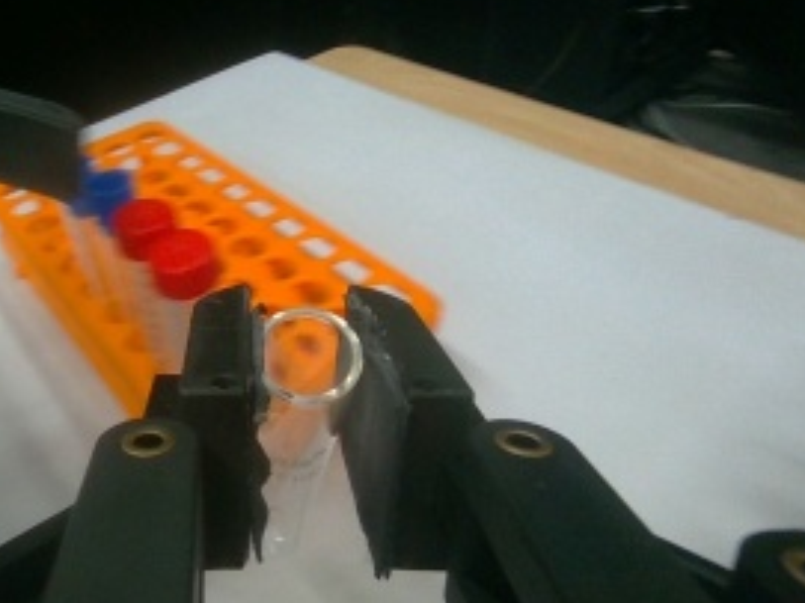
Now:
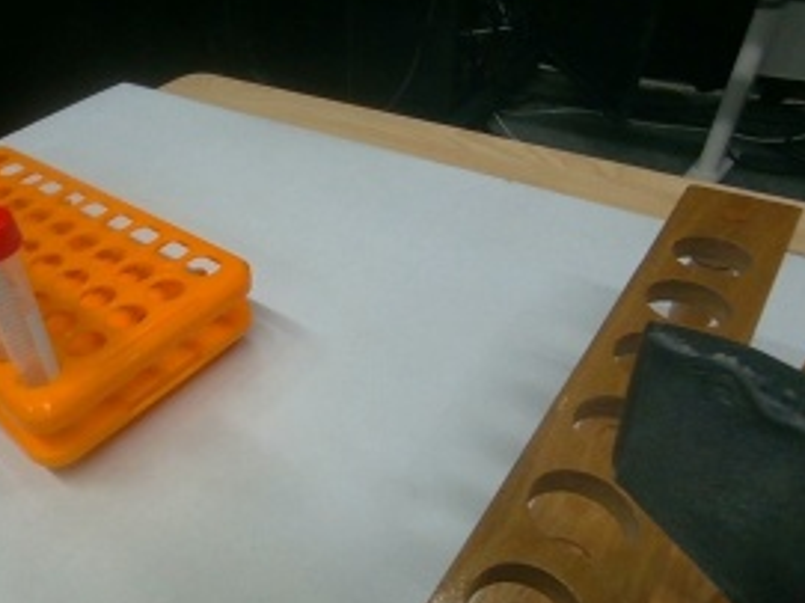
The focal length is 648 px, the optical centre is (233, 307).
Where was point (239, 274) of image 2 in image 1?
[429, 312]
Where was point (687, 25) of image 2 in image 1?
out of view
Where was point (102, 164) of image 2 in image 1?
[252, 145]
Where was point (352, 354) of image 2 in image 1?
[543, 415]
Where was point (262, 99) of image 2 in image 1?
[426, 83]
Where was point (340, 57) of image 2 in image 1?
[486, 29]
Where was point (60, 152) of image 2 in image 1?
[208, 125]
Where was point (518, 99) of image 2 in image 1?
[680, 89]
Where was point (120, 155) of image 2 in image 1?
[271, 136]
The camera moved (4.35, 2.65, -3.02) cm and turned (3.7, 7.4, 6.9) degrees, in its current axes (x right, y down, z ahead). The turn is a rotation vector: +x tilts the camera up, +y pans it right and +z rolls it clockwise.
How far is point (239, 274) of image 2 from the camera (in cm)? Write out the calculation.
Match in image 1: (429, 312)
Lens distortion: small
Corrected for the turn = (429, 312) rotated by (-3.7, -7.4, -6.9) degrees = (343, 335)
Parallax in x = 343 - 239 = 104 px
Pixels from centre = 343 - 233 = 110 px
Depth = (focal length · move right - pixels from centre · move ahead) / parallax = (648 · 4.35 - 110 · (-3.02)) / 104 = (2818.8 - (-332.2)) / 104 = 3151 / 104 = 30.3 cm
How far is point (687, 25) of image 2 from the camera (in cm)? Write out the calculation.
Match in image 1: out of view, so can't triangulate
Depth ≈ 172.5 cm
